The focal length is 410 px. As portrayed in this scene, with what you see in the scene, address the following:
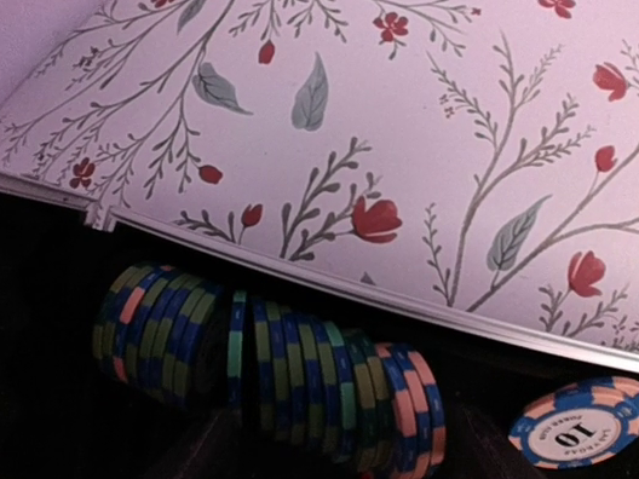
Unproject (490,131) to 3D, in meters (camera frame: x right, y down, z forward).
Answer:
(0.058, -0.036, 0.128)

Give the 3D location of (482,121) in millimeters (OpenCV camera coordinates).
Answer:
(55, -40, 129)

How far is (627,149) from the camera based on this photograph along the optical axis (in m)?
0.117

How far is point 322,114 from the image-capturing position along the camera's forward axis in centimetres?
14.1

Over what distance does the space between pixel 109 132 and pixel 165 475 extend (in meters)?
0.144

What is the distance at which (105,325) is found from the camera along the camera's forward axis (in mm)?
99

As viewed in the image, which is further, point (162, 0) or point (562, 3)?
point (162, 0)

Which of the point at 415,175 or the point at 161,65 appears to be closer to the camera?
the point at 415,175

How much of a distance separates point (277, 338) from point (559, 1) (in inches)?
6.35

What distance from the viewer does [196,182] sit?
0.148 m

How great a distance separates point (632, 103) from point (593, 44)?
2.8cm

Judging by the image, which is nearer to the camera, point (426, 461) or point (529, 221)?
point (426, 461)

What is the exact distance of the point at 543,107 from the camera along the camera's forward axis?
0.410 ft

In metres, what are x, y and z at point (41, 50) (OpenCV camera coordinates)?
(-0.151, -0.099, 0.172)

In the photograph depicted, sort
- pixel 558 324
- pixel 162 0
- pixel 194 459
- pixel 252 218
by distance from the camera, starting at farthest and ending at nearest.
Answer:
pixel 162 0 > pixel 252 218 > pixel 558 324 > pixel 194 459

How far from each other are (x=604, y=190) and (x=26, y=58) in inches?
10.80

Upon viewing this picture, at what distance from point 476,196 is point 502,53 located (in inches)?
2.21

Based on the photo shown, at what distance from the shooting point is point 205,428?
8.3 centimetres

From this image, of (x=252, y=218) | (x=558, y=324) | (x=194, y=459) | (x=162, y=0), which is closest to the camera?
(x=194, y=459)

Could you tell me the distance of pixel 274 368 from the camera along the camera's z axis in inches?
3.51

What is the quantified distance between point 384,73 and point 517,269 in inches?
3.22

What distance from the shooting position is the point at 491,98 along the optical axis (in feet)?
0.423

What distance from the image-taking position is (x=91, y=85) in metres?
0.166
